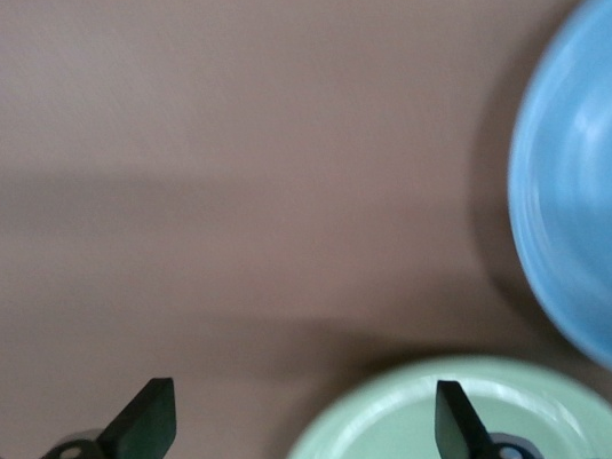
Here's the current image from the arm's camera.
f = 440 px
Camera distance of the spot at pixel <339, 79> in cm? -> 20.9 centimetres.
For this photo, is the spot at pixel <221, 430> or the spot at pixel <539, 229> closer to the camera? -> The spot at pixel <539, 229>.
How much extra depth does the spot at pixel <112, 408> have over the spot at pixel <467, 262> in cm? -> 3.3 centimetres.
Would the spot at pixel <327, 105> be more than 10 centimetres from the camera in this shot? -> Yes.
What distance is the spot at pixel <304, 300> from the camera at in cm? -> 23.0 centimetres.
